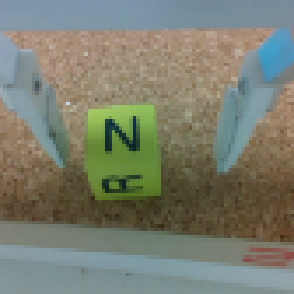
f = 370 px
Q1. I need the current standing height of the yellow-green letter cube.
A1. 3.7 centimetres.

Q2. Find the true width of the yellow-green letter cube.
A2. 3.4 centimetres.

